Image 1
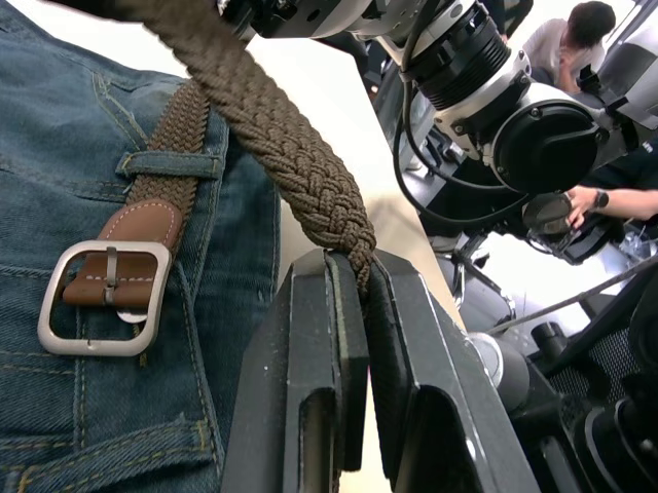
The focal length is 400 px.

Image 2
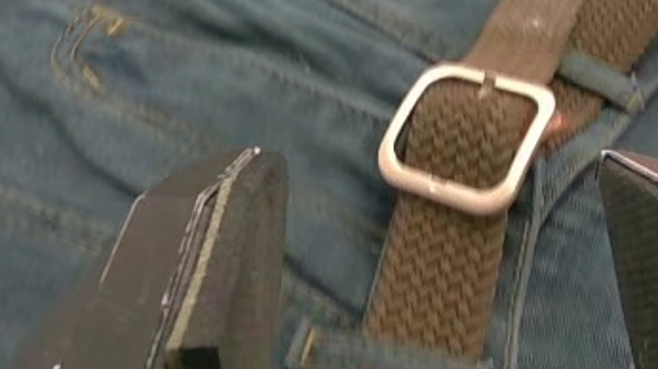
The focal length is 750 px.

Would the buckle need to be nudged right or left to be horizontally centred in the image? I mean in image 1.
Right
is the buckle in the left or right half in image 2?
Right
